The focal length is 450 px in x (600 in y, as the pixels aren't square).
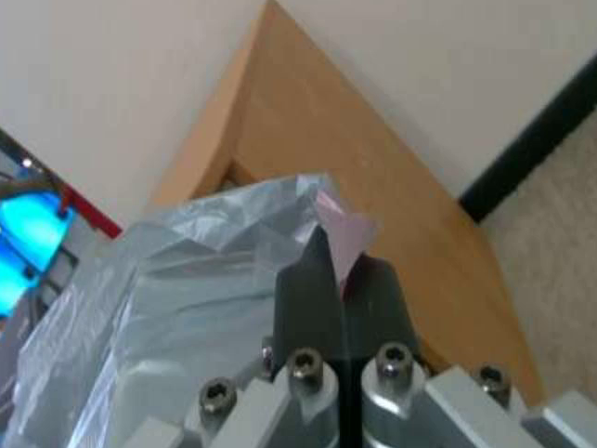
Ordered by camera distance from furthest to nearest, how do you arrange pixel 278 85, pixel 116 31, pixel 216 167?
1. pixel 116 31
2. pixel 278 85
3. pixel 216 167

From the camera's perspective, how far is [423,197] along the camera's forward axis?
61.1 centimetres

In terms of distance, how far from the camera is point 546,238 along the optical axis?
0.664 meters

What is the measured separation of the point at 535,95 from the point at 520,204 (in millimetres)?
131

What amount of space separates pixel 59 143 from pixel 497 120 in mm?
699

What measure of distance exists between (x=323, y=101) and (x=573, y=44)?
39.9 cm

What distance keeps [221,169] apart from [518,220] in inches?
22.34

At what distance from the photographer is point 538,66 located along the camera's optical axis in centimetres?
66.5

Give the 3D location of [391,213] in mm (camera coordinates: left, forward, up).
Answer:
(-102, 496, 9)

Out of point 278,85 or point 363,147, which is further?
point 363,147

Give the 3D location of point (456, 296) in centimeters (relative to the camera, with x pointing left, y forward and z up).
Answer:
(-17.5, 50.4, -6.0)

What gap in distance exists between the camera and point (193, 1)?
2.067 feet

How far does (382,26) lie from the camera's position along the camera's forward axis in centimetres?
64.1

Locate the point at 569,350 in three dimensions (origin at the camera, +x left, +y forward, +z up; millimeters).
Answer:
(-334, 560, -117)

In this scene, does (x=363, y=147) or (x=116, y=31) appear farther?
(x=116, y=31)

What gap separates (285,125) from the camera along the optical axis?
420 millimetres

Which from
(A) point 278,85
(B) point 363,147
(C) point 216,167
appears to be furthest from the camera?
(B) point 363,147

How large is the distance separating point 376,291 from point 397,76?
1.944ft

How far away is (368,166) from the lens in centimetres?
52.1

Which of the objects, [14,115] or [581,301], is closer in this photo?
[581,301]

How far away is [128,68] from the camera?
674 millimetres

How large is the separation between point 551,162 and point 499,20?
203mm

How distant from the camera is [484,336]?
505mm
